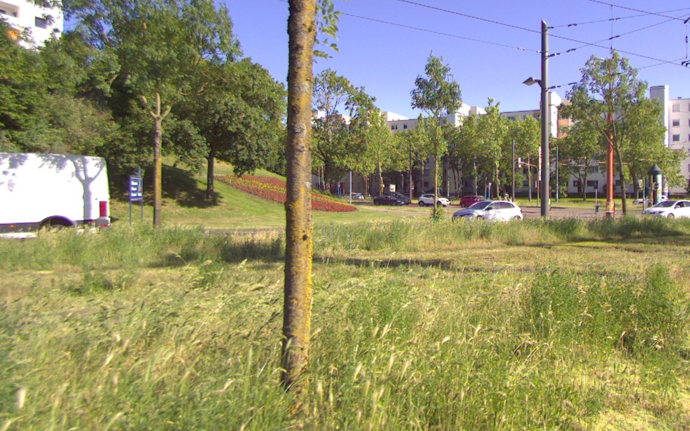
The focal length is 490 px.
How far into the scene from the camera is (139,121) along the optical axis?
25187 millimetres

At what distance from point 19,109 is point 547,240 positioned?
27394 mm

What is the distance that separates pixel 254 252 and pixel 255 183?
2464 centimetres

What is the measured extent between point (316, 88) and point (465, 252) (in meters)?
36.3

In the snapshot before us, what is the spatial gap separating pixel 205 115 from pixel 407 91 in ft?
47.3

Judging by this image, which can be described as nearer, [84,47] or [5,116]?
[84,47]

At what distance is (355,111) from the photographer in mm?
43558

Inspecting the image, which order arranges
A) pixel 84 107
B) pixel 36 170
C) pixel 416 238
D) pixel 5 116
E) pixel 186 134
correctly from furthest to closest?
pixel 84 107 → pixel 5 116 → pixel 186 134 → pixel 36 170 → pixel 416 238

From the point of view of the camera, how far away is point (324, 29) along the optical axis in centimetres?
272

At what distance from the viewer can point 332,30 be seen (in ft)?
8.96

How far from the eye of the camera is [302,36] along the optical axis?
2612mm

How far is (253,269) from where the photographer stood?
775cm

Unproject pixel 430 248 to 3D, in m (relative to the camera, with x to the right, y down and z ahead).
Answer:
(1.86, 0.69, 10.45)

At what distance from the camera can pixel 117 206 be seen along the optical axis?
15.0 m

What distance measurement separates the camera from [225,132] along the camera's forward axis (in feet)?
88.7

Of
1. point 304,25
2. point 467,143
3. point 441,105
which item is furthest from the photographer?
point 467,143

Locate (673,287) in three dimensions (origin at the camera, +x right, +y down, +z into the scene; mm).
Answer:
(4279, 908, 5980)

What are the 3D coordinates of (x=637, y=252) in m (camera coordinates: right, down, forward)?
(6.43, 0.79, 10.13)

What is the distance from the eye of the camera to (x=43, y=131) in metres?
28.2

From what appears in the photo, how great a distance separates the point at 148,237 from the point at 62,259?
1.57 meters

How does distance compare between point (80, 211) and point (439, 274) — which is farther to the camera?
point (80, 211)

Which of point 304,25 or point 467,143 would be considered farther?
point 467,143

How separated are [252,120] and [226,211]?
4.97 meters
